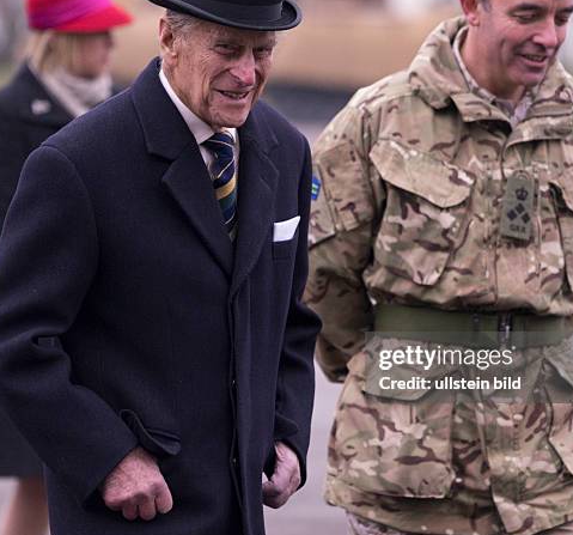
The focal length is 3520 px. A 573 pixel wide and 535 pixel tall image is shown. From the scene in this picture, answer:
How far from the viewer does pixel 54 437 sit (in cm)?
619

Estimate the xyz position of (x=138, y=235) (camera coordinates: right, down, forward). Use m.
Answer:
(-0.26, -0.06, 6.28)

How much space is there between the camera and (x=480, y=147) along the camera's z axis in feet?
26.6

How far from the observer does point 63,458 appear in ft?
20.3

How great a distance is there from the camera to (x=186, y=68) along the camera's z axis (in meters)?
6.35

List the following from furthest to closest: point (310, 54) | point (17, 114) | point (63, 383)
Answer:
point (310, 54)
point (17, 114)
point (63, 383)

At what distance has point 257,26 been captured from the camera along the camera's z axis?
20.3ft

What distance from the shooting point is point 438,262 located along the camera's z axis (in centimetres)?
796

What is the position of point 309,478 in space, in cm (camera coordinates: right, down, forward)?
(10, 88, 1476)

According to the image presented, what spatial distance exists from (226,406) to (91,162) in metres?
0.56

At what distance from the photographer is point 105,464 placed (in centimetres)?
616

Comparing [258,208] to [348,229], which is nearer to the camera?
[258,208]

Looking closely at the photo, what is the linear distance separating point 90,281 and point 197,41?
469 millimetres

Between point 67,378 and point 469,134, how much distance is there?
7.10 feet

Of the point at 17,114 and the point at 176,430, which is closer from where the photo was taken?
the point at 176,430

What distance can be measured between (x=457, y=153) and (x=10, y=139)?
299 cm

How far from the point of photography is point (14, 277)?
244 inches

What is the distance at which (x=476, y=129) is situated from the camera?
8107 millimetres

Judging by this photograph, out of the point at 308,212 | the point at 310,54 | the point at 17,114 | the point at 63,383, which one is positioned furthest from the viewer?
the point at 310,54

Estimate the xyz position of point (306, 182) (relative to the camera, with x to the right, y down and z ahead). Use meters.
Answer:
(0.04, -0.17, 7.24)

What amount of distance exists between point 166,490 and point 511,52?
6.85ft

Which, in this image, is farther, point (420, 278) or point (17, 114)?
point (17, 114)

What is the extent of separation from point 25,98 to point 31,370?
4.84 metres
